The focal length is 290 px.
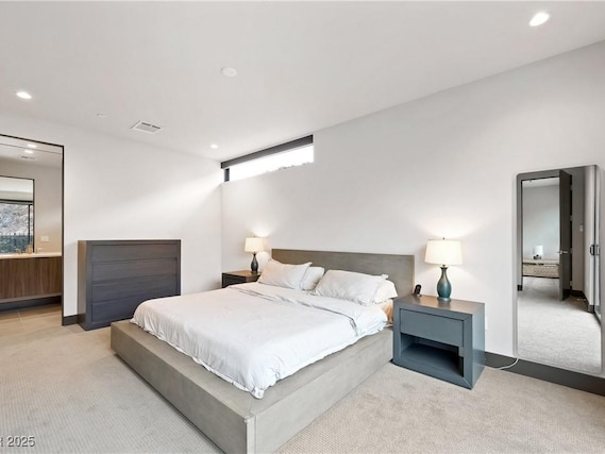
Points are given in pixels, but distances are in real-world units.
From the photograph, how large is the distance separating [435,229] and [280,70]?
2.27m

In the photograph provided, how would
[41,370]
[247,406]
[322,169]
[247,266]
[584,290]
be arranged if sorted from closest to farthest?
[247,406] < [584,290] < [41,370] < [322,169] < [247,266]

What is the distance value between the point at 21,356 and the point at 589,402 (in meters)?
5.23

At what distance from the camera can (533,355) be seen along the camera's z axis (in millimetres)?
2521

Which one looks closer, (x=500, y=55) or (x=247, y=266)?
(x=500, y=55)

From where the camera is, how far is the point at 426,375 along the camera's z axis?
2.60m

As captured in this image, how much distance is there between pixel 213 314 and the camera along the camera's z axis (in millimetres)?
2639

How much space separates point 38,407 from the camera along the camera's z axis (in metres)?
2.23

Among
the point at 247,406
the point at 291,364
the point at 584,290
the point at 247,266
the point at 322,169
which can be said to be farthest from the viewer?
the point at 247,266

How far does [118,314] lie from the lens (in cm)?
428

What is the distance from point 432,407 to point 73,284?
4.86 meters

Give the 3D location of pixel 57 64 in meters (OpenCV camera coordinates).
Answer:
(-2.19, -1.46, 2.71)

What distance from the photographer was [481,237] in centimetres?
282

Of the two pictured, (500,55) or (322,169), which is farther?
(322,169)

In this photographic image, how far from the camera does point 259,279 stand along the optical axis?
4.19m

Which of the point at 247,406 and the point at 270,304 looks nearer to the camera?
the point at 247,406

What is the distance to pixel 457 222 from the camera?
296 centimetres

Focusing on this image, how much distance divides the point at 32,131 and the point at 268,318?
4.18 metres

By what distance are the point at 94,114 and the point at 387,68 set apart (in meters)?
3.65

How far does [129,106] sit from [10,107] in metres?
1.47

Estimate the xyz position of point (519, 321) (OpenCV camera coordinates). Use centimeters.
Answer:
(202, 88, 261)

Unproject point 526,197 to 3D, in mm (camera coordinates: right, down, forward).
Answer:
(2082, -275, 2598)

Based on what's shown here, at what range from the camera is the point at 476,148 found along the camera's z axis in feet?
9.36
